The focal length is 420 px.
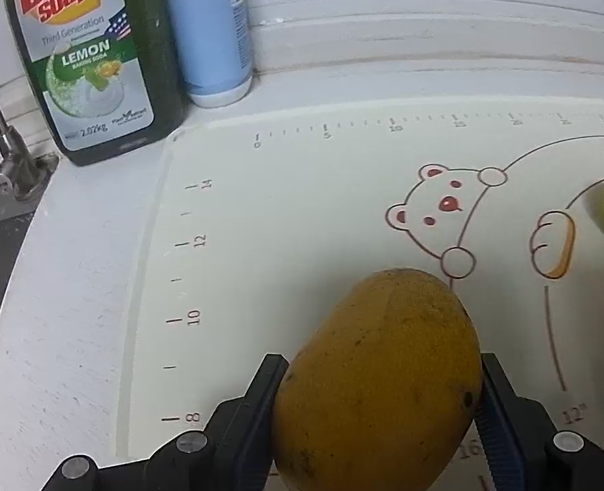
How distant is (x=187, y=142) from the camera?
0.983ft

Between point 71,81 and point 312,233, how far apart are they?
20.4 cm

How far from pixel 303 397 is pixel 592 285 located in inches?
6.83

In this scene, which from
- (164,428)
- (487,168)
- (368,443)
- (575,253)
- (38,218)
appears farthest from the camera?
(38,218)

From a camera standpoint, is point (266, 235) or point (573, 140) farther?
point (573, 140)

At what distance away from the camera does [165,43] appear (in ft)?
0.883

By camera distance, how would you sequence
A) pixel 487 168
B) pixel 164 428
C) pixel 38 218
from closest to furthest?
pixel 164 428, pixel 487 168, pixel 38 218

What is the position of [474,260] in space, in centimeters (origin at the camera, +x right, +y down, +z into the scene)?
(8.7, 0.8, 19.8)

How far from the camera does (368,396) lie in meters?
0.086

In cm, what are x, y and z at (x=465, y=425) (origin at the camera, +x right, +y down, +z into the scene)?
(3.8, 4.4, 8.8)

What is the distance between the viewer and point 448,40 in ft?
1.171

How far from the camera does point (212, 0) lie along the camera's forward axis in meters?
0.261

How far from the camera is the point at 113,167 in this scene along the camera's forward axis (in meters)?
0.293

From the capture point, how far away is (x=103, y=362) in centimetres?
18.4

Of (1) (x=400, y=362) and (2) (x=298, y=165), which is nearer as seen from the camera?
(1) (x=400, y=362)

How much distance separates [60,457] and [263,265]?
0.142 metres

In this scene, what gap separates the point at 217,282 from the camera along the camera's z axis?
208mm

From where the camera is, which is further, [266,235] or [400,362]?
[266,235]

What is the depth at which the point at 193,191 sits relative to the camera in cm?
25.9

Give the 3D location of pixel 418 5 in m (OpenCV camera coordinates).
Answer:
(0.102, -0.232, 0.341)

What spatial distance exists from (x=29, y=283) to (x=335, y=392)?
0.754 ft

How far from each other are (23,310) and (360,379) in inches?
8.79

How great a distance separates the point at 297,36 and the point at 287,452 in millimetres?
353
